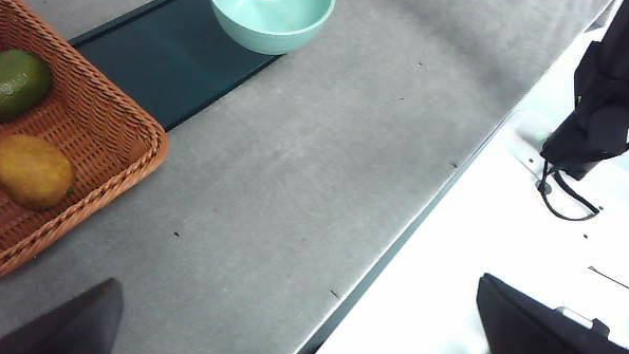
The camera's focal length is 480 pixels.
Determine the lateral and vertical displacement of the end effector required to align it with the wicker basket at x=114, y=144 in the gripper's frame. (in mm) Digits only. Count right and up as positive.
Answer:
-182, -65
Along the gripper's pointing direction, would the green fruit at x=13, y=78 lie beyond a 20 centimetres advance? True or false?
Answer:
True.
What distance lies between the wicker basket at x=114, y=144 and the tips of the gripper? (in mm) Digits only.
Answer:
391
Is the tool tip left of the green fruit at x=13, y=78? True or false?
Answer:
False.
